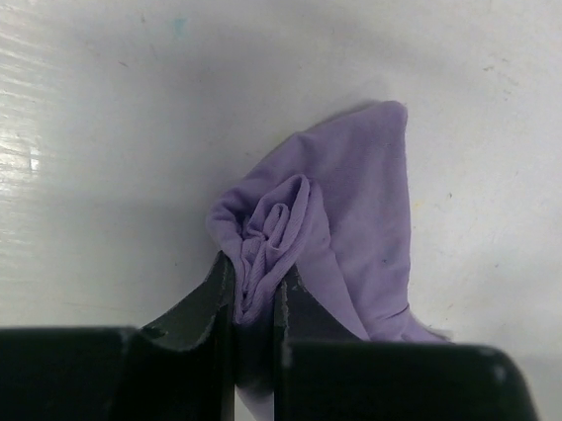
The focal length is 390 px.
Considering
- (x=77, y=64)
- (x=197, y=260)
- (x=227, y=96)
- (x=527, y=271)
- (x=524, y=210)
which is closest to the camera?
(x=77, y=64)

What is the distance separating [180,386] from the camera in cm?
4.4

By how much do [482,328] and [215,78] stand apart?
26.4 centimetres

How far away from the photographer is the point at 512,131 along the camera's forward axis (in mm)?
212

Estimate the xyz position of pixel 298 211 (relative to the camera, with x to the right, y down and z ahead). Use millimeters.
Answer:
(7, 1, 150)

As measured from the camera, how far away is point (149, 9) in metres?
0.126

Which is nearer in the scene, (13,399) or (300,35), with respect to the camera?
(13,399)

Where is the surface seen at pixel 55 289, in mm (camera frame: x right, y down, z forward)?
(-89, 31, 151)

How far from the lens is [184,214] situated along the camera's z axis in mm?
159

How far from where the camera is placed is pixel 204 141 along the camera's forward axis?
0.150 meters

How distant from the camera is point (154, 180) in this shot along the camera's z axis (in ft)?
0.489

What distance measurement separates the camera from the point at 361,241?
0.622ft

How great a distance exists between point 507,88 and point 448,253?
97 millimetres

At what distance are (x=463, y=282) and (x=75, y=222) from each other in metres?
0.229

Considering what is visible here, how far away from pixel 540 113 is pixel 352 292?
0.476 feet

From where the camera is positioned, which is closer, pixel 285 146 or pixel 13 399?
pixel 13 399

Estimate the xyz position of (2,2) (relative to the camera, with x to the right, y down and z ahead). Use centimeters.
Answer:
(-8.1, -6.0, 11.1)

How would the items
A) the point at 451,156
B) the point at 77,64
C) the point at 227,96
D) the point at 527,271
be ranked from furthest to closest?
the point at 527,271
the point at 451,156
the point at 227,96
the point at 77,64

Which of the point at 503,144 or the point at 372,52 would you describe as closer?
the point at 372,52

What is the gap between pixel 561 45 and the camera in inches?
7.87

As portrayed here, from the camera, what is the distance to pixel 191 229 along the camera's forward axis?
163 millimetres

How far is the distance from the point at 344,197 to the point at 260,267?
0.220ft

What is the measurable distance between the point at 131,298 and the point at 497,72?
20.3 centimetres
